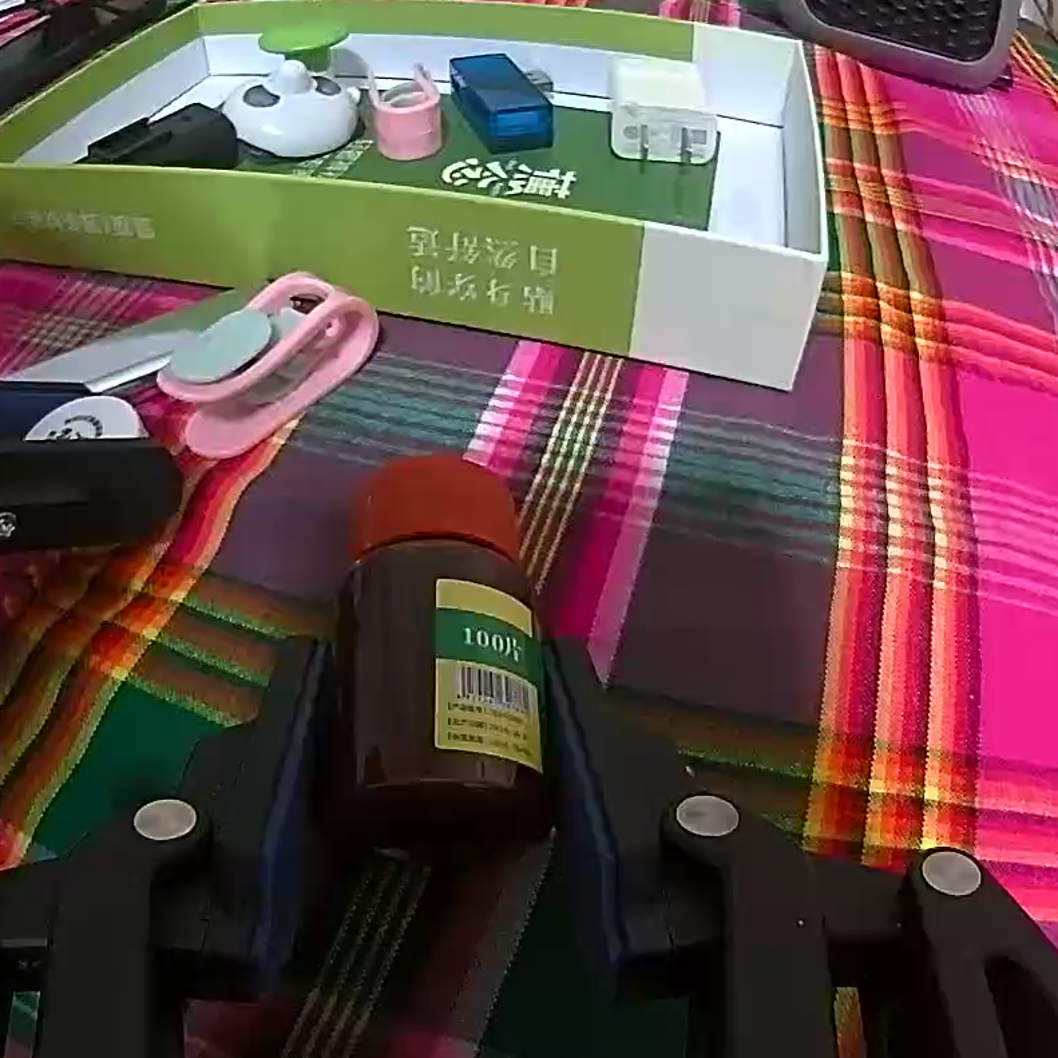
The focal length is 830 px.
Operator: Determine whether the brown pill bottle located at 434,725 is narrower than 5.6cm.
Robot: yes
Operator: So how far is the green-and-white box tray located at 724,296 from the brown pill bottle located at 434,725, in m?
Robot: Around 0.108m.
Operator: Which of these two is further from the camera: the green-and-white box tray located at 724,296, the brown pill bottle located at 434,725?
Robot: I'd go with the green-and-white box tray.
